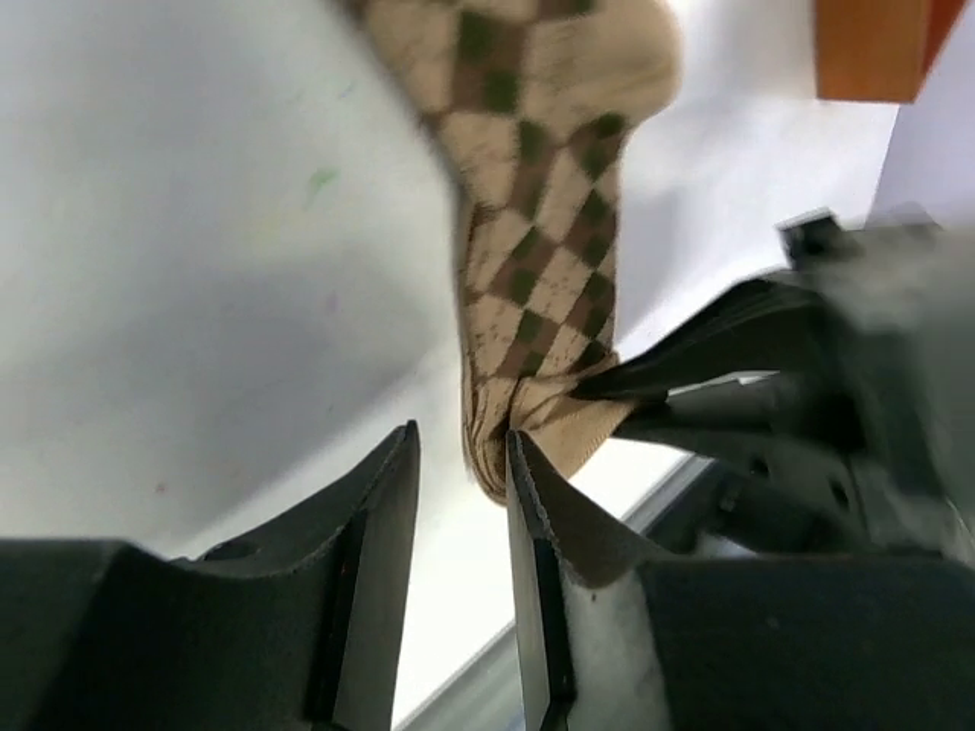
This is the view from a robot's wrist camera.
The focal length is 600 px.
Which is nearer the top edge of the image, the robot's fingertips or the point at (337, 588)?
the robot's fingertips
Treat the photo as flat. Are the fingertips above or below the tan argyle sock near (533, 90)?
below
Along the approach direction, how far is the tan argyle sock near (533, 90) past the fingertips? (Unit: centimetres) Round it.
around 8 cm
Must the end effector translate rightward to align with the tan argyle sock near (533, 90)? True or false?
true
